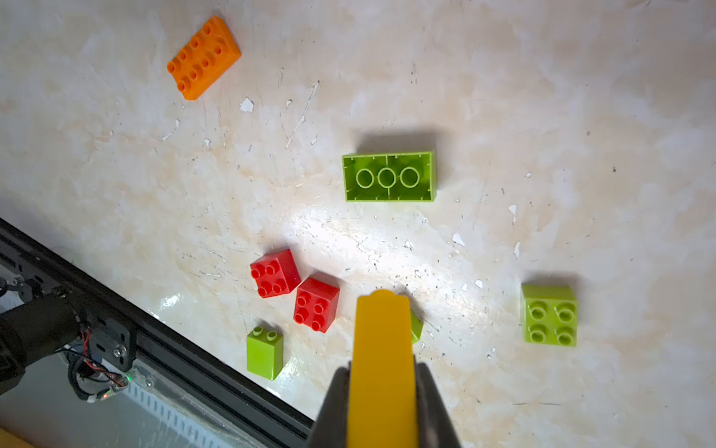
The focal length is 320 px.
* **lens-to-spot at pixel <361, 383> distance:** 7.7 centimetres.
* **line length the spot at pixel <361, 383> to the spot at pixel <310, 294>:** 20.0 centimetres.
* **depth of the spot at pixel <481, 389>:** 26.0 centimetres.
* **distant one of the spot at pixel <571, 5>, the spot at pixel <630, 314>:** The spot at pixel <630, 314>.
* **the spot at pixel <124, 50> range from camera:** 29.5 centimetres.
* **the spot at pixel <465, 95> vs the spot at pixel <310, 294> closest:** The spot at pixel <465, 95>.
